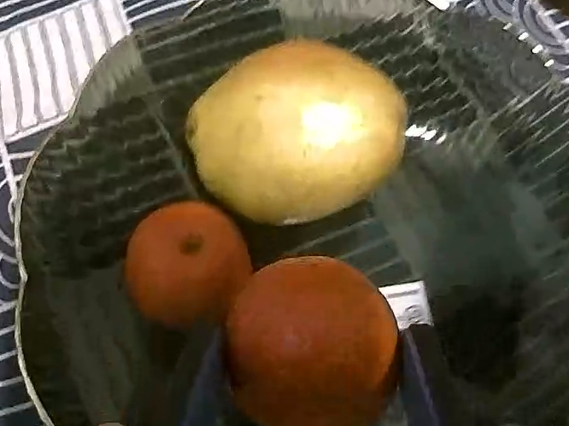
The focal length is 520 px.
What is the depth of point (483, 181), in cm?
24.1
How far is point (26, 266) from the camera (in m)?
0.15
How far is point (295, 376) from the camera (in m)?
0.11
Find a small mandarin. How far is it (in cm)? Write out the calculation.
Position in the image: (188, 262)
Opposite edges: (151, 321), (218, 209)
Apparent size = sqrt((218 - 151)^2 + (321 - 209)^2) = 131 px
Physical size: about 4.4 cm
Distance from the camera = focal length * physical size / apparent size = 520 * 4.4 / 131 = 17.5 cm
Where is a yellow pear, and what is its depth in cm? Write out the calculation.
Position in the image: (299, 130)
Opposite edges: (198, 173), (398, 88)
Apparent size = sqrt((398 - 198)^2 + (173 - 88)^2) = 217 px
Physical size: about 8.0 cm
Distance from the camera = focal length * physical size / apparent size = 520 * 8.0 / 217 = 19.2 cm
